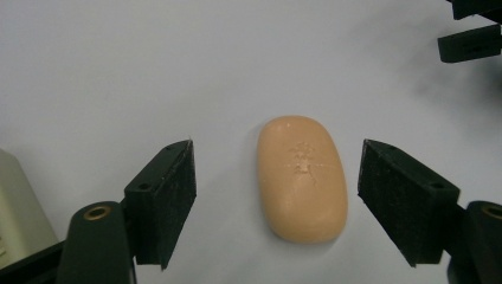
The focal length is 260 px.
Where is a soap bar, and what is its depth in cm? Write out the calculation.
Location: (300, 170)
Edges: (294, 116), (309, 243)
Size in the image = sqrt((309 - 294)^2 + (243 - 116)^2) = 128 px
Physical size ≈ 8.7 cm
Distance = focal length * physical size / size in the image = 260 * 8.7 / 128 = 17.7 cm
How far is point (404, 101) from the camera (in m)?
0.234
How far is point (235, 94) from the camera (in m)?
0.226
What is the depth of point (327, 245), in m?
0.162
